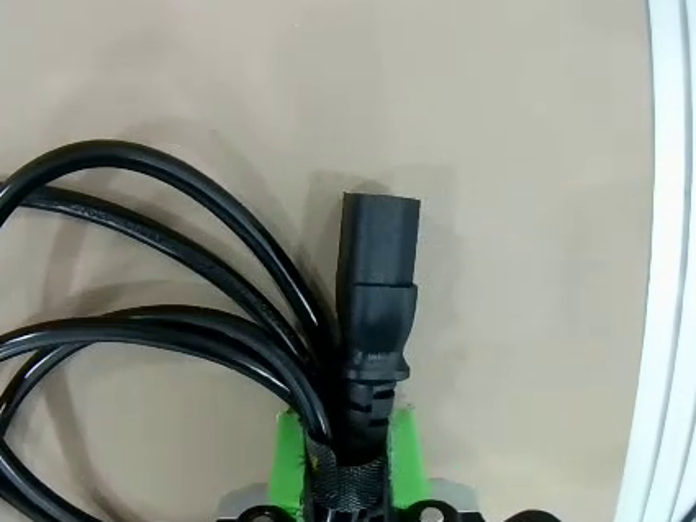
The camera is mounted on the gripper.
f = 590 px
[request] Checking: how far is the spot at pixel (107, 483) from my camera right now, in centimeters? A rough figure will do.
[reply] 15 cm, roughly.
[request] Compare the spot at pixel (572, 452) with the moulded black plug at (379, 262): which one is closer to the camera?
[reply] The moulded black plug at (379, 262).
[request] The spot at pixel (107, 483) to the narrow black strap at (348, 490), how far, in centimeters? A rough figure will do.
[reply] That's roughly 7 cm.
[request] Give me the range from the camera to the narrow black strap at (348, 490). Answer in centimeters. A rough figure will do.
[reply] The depth is 13 cm.
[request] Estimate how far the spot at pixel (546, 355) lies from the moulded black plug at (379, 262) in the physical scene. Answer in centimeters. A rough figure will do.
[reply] Roughly 7 cm.
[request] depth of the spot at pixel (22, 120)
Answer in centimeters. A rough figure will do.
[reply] That's 13 cm.
